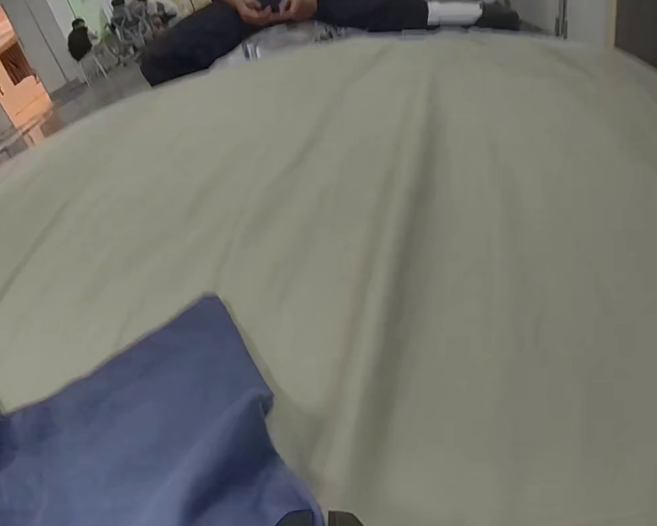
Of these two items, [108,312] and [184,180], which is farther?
[184,180]

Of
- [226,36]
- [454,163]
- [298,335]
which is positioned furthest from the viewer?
[226,36]

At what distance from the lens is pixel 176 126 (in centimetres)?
44.6

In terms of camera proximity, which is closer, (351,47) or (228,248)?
(228,248)

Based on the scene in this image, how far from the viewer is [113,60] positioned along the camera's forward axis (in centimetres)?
492.8

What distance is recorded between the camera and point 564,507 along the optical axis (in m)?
0.099

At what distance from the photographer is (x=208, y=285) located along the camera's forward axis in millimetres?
213

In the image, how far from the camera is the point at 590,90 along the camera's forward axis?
1.196ft

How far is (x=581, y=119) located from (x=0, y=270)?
0.600 meters

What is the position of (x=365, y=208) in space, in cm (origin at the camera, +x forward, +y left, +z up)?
(23.7, -2.3, 3.4)

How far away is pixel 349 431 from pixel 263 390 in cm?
4.1

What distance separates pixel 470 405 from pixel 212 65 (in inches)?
44.37

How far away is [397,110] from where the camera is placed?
0.345 meters

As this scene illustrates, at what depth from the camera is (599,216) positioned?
205 millimetres

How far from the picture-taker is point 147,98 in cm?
65.1

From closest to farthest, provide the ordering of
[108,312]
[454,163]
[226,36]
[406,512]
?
1. [406,512]
2. [108,312]
3. [454,163]
4. [226,36]

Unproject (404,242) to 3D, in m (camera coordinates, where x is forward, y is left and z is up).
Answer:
(0.208, -0.042, 0.012)

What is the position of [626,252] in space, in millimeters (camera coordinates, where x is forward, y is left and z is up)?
(180, -173, 17)

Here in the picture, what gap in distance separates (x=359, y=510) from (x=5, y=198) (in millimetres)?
721

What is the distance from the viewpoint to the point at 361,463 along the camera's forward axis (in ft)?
0.415

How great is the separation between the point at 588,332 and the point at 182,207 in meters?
0.280

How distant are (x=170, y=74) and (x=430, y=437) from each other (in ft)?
3.527
